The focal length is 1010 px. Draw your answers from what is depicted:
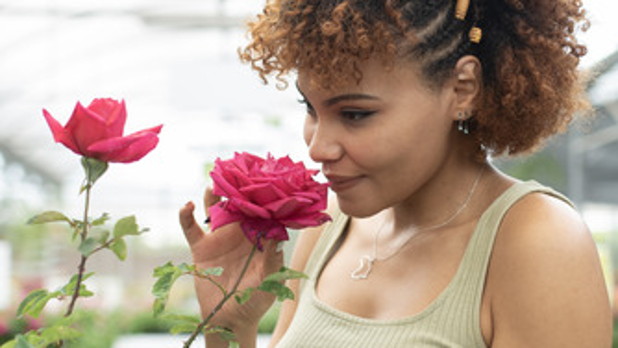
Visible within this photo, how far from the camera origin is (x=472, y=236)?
1002 millimetres

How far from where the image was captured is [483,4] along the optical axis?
3.34 ft

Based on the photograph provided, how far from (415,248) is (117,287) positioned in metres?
9.26

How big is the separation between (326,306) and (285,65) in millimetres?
257

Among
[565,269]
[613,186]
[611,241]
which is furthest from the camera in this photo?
[613,186]

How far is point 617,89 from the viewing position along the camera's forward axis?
35.8 feet

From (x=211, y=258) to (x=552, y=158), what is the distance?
29.4ft

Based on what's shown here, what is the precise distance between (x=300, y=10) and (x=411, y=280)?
0.96 feet

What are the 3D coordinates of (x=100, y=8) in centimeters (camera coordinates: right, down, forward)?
(-204, -161, 1019)

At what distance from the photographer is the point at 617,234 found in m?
17.8

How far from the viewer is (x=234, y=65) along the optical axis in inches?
275

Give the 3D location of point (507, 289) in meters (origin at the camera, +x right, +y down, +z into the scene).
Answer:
(0.18, 0.11, 0.92)

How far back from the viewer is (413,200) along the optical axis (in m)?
1.11

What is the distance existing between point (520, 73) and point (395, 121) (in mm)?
158

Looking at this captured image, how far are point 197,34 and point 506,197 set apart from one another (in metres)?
11.7

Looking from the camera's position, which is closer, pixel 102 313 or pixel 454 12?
pixel 454 12

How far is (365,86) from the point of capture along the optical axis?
95cm

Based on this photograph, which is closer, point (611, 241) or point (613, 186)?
point (611, 241)

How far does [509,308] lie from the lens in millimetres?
916

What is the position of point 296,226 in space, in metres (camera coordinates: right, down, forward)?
(-0.01, 0.05, 0.89)

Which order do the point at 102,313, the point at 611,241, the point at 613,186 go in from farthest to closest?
the point at 613,186, the point at 611,241, the point at 102,313

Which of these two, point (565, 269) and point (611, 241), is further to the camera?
point (611, 241)

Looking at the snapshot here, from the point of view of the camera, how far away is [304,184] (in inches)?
35.2
